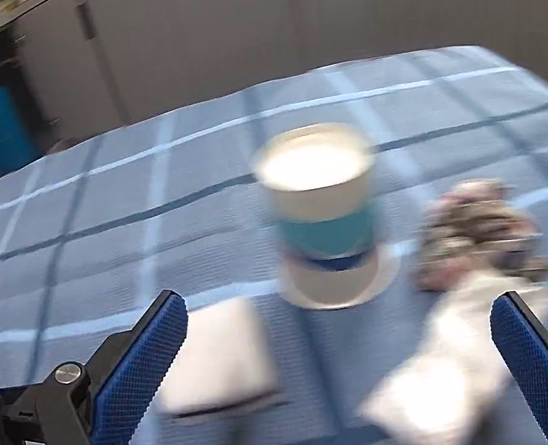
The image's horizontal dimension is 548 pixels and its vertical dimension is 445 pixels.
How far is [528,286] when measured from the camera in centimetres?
16.3

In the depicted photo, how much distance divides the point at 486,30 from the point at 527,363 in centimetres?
119.8

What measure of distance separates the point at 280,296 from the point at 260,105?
24.4cm

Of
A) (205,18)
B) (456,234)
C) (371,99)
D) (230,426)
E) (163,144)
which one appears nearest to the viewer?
(230,426)

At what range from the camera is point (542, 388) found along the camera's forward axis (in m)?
0.065

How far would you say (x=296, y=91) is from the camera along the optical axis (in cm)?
41.0

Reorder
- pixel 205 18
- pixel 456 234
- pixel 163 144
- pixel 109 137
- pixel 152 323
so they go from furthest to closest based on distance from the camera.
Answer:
pixel 205 18, pixel 109 137, pixel 163 144, pixel 456 234, pixel 152 323

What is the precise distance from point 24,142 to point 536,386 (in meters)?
1.952

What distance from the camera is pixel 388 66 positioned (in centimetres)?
42.1

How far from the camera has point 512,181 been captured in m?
0.242

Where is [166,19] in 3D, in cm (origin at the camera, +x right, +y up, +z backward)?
(-39.9, 68.0, -114.1)

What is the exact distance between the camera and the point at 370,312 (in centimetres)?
20.5

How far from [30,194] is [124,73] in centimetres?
109.6

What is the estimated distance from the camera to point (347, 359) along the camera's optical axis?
18.9 centimetres

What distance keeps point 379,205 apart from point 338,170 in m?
0.102

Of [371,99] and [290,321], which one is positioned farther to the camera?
[371,99]

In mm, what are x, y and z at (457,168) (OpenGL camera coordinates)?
(142, 41, -267)

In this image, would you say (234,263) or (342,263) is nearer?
(342,263)

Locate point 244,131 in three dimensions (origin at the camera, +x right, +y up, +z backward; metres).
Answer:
(-0.031, 0.089, -0.370)

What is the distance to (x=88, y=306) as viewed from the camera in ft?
0.845

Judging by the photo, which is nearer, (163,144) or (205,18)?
(163,144)

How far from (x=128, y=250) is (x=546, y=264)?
0.296 metres

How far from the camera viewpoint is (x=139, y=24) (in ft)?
3.824
